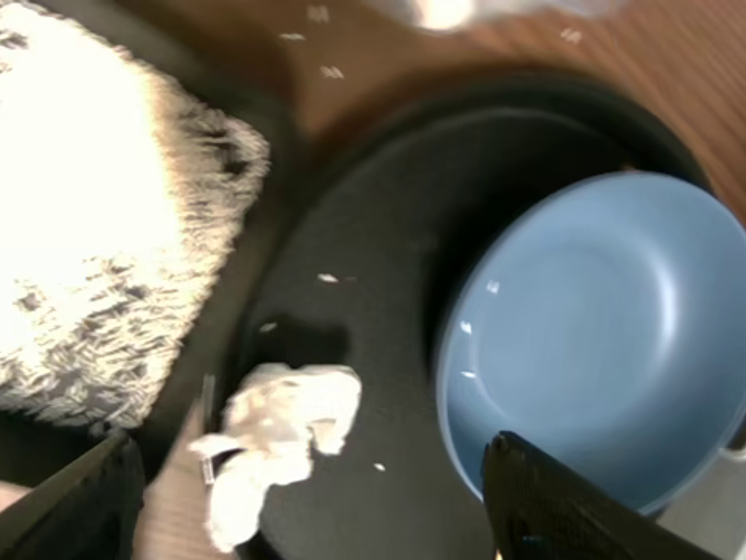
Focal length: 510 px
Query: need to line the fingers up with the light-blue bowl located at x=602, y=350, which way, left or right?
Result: right
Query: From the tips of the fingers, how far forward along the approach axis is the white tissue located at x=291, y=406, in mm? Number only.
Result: 120
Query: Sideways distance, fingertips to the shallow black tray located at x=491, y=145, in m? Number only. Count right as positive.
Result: 0.099
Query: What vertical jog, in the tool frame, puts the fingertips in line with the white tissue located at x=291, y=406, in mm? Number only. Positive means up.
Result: -87
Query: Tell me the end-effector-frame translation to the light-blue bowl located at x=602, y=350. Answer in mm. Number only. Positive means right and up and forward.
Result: [193, -116, 209]
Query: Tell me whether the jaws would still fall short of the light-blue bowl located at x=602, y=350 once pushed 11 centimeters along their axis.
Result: yes
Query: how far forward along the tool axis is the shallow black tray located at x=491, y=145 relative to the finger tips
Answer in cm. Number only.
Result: 21.2
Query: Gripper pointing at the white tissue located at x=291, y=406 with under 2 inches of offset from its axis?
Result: no
